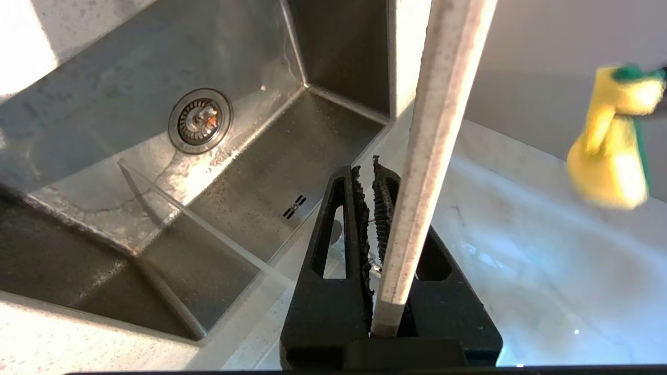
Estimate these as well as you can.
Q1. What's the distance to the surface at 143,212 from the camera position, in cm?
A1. 54.4

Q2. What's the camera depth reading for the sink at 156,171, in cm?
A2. 53.3

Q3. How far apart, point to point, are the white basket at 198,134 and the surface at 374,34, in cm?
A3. White basket not found.

